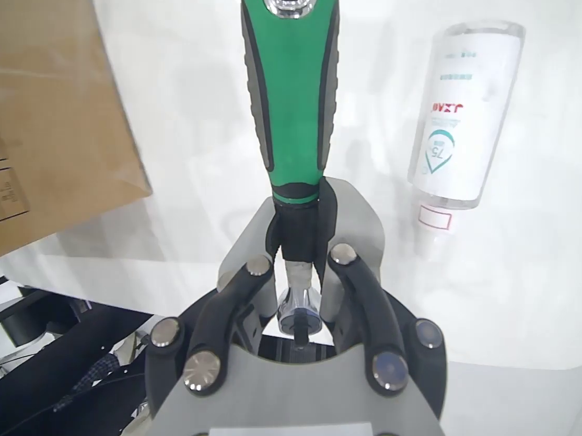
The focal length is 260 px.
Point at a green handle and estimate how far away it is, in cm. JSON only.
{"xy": [291, 32], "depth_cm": 6.4}
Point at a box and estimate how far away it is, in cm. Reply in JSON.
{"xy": [61, 161], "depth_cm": 19.6}
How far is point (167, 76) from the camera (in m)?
0.217
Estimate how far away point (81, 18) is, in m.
0.202
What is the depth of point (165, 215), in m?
0.276
